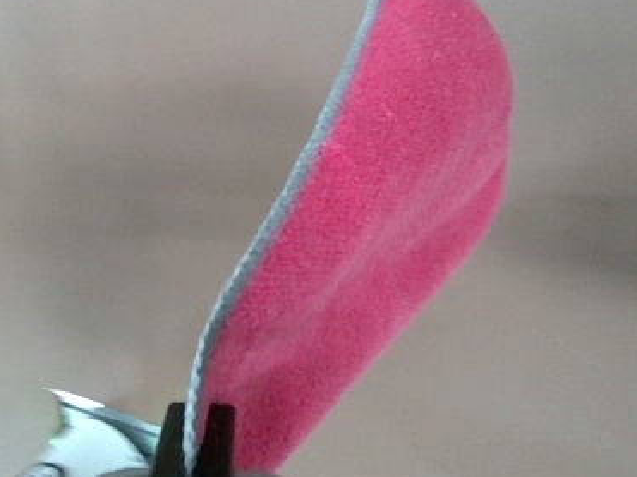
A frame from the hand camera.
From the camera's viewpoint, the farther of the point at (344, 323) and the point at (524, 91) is the point at (524, 91).
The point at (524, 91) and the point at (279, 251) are 40.4 centimetres apart.
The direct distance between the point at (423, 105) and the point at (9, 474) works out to 111.8 centimetres.
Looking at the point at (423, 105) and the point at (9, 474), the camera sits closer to the point at (423, 105).
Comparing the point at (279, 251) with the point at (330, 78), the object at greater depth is the point at (330, 78).
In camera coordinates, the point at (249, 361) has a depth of 17.1 centimetres.
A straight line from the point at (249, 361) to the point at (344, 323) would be 3.4 centimetres long.
